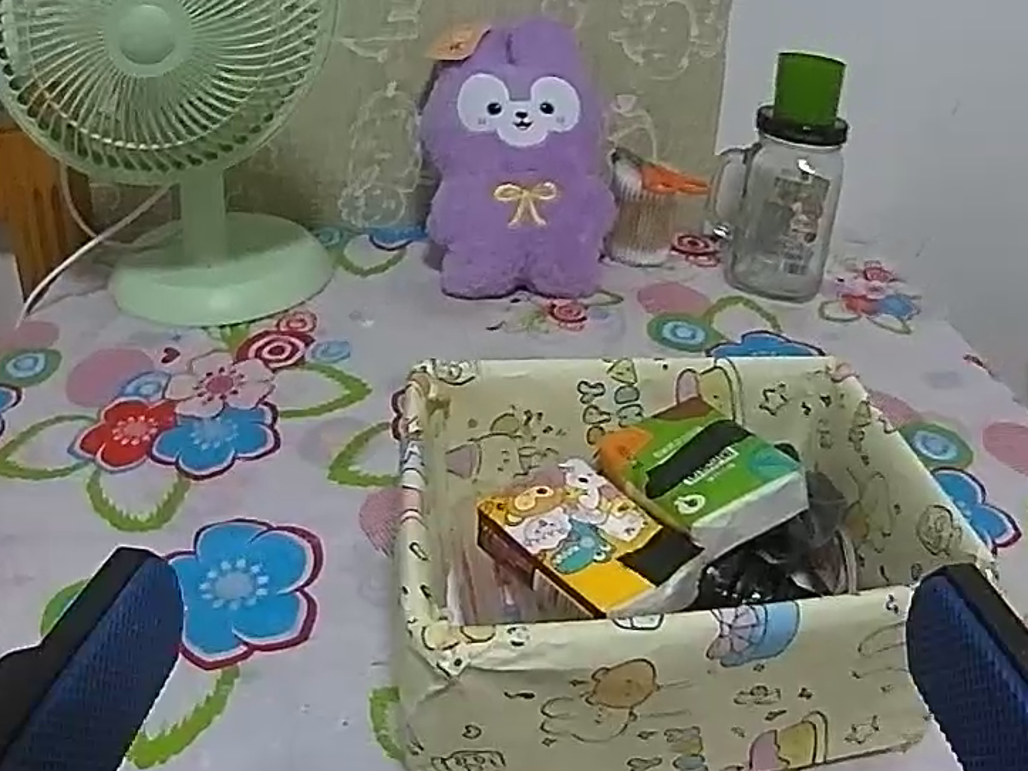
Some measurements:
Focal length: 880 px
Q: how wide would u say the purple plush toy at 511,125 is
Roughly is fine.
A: 13 cm
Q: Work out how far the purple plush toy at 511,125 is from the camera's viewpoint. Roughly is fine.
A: 63 cm
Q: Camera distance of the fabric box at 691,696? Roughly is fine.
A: 25 cm
